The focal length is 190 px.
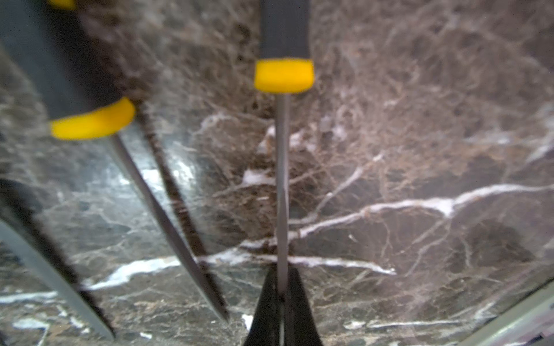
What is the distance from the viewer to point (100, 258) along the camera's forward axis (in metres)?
0.081

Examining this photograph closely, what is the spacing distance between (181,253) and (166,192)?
0.087ft

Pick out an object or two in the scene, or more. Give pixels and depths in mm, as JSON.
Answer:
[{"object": "file", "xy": [282, 179], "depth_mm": 68}]

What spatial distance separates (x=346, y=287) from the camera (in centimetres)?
11.3

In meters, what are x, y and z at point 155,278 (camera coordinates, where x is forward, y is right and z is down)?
(0.091, -0.056, 0.046)

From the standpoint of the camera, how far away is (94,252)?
0.079m

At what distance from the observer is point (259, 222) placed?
0.081 metres

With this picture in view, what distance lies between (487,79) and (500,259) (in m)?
0.118

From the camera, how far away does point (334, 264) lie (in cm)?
10.1

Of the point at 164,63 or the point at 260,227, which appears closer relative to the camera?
the point at 164,63

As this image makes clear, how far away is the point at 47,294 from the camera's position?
0.088 metres

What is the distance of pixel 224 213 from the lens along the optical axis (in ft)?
0.252

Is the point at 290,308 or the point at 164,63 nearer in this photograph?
the point at 164,63

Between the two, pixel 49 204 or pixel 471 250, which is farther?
pixel 471 250

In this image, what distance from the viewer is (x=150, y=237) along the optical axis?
0.078m

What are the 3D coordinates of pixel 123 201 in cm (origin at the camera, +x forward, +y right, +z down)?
(6.9, -5.4, 0.9)

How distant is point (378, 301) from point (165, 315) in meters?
0.129
